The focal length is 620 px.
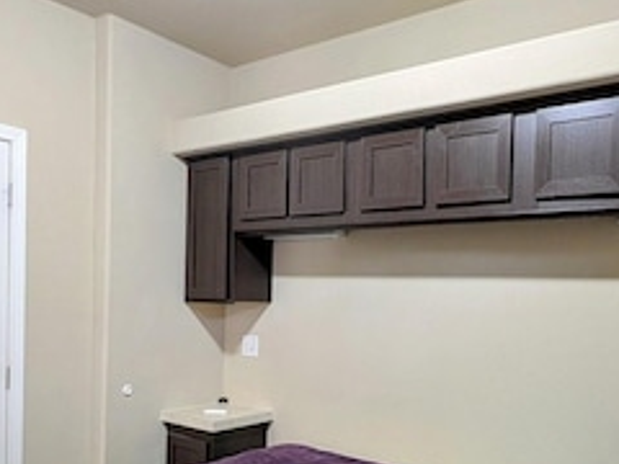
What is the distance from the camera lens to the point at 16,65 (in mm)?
3039

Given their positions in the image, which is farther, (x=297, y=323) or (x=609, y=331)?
(x=297, y=323)

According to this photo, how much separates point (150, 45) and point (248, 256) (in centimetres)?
121

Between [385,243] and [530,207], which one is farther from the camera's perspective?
[385,243]

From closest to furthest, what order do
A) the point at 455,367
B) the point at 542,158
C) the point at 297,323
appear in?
the point at 542,158 < the point at 455,367 < the point at 297,323

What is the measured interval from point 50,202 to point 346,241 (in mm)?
1460

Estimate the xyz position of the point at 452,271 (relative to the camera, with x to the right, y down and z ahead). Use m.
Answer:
(0.67, 0.20, 2.82)

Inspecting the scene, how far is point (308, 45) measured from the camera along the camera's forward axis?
355 centimetres

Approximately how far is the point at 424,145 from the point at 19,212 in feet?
6.12

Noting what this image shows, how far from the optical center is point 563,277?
2.50 metres

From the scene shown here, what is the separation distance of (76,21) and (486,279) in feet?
7.73

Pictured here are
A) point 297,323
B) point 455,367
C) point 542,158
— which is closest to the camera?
point 542,158

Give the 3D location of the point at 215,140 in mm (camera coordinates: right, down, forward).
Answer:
(-469, -443, 3307)

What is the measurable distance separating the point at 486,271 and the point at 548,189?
0.57m

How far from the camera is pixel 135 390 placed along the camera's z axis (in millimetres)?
3205

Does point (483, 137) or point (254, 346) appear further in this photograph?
point (254, 346)

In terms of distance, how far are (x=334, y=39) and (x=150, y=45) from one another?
0.97 metres

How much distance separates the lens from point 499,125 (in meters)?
2.44

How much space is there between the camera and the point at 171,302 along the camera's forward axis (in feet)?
11.3

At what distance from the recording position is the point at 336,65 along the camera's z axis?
342 centimetres

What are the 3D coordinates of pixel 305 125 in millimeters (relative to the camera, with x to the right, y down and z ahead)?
(-4, -465, 2927)

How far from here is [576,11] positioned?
2627 millimetres

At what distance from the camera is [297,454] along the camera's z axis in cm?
280
